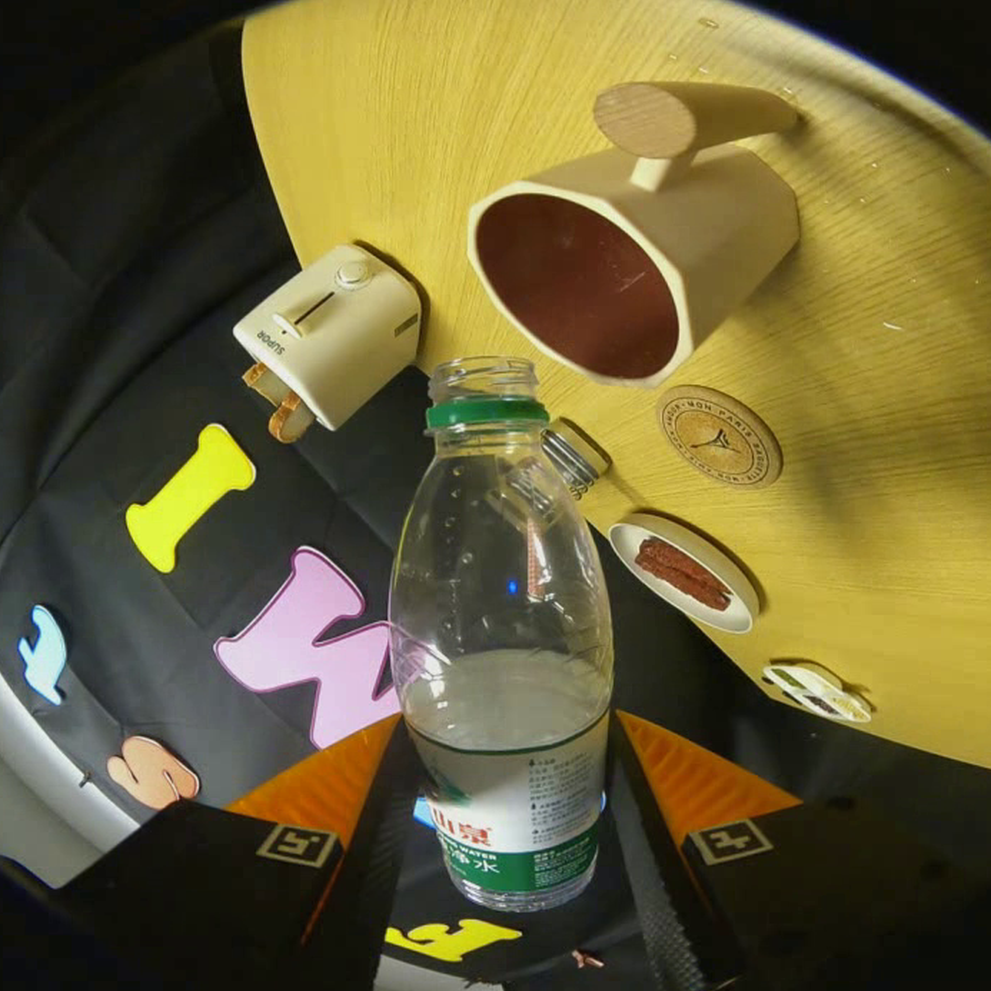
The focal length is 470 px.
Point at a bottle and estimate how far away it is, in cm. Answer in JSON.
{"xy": [502, 631], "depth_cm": 10.2}
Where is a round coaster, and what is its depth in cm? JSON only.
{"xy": [718, 435], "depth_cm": 28.8}
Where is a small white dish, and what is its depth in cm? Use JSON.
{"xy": [637, 528], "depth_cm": 47.1}
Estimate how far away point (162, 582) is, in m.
0.634
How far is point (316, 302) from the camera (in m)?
0.340
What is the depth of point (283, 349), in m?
0.336
